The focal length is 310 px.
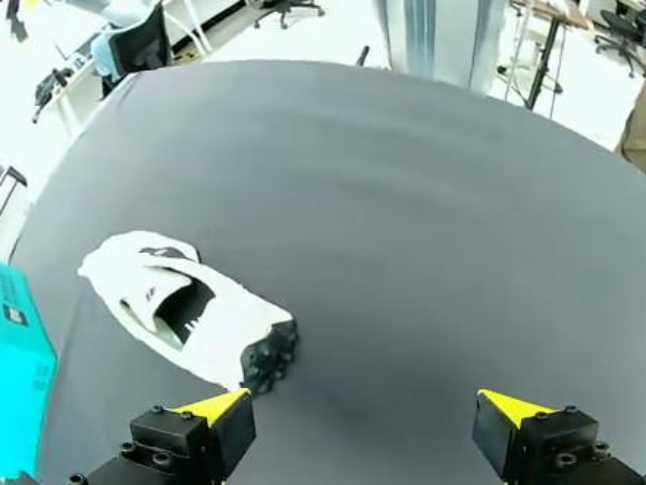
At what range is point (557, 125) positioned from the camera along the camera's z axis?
33.2 centimetres

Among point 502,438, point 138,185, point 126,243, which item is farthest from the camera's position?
point 138,185

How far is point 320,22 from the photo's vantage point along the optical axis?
2.275 metres

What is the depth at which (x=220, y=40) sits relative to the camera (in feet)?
8.547

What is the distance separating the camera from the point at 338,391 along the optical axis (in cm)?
24.3

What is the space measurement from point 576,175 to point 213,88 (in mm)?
623

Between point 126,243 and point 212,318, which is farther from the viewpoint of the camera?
point 126,243

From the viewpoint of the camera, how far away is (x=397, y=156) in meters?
0.348

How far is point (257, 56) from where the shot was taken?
214.6 centimetres

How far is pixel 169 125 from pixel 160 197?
190 mm

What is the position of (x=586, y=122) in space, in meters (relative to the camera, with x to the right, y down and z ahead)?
(1.498, -0.782, 1.238)

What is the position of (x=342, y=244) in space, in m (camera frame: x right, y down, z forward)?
(0.020, 0.002, 0.308)

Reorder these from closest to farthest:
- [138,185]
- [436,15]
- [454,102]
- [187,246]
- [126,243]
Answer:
[126,243]
[187,246]
[454,102]
[138,185]
[436,15]

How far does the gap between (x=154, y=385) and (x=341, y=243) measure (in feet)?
0.853

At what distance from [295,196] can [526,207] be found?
257 millimetres

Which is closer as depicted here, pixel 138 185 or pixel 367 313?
pixel 367 313

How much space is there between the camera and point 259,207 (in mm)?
355

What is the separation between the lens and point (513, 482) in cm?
5.6

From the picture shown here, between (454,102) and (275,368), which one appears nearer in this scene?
(275,368)

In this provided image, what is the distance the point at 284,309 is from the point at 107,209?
39.8cm

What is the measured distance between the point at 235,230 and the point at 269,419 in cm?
20.7

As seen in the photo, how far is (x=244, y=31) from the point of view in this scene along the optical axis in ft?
8.419

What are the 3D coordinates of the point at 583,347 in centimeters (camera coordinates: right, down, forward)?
(24.4, 9.3, 20.3)
